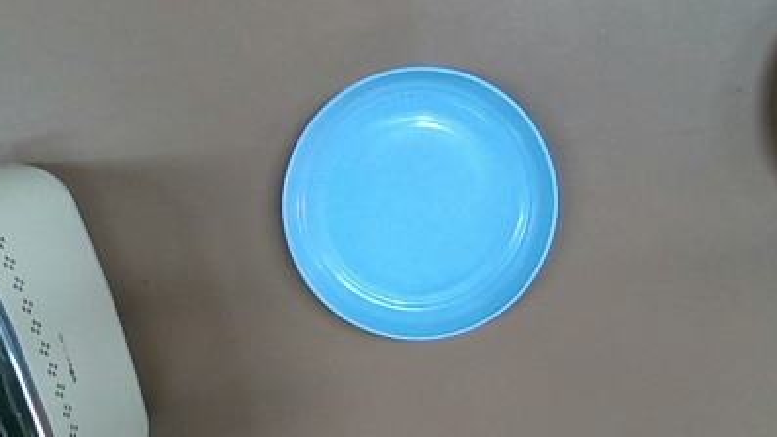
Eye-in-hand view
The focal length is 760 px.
To fit around the blue plate, the fingers should spread 0.199 metres.
By my estimate, the blue plate is 0.559 metres from the camera.
